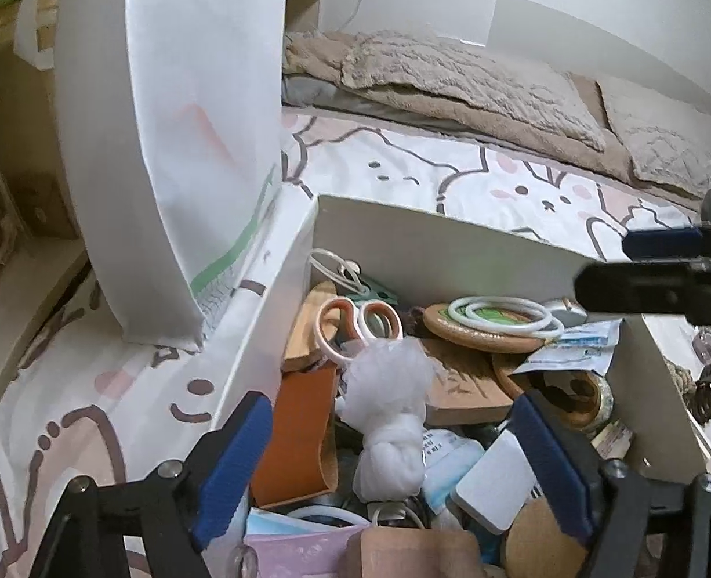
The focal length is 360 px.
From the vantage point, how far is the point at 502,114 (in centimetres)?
69.9

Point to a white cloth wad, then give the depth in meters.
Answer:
[388, 413], 0.172 meters

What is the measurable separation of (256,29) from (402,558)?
33.2cm

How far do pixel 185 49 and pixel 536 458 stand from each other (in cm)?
25.9

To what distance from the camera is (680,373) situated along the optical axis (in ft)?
0.842

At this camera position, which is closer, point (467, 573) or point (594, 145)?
point (467, 573)

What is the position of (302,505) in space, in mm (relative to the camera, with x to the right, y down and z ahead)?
(-30, 113, 162)

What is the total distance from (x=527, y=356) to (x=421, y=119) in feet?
2.127

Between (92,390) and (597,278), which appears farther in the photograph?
(92,390)

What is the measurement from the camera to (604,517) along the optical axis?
1.91 inches

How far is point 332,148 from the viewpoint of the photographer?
57.0 centimetres

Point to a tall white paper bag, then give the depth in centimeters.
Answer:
[173, 106], 17.5 centimeters

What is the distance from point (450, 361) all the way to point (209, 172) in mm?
218

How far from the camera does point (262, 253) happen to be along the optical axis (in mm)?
351

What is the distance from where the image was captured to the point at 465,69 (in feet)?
2.266

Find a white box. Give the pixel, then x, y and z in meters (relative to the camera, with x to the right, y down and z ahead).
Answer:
[441,251], at (0.068, -0.030, 0.277)

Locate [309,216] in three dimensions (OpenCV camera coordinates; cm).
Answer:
(-3.1, -4.9, 23.6)

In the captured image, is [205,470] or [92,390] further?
[92,390]

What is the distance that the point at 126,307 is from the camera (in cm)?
24.4

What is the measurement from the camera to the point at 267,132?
30.7 centimetres
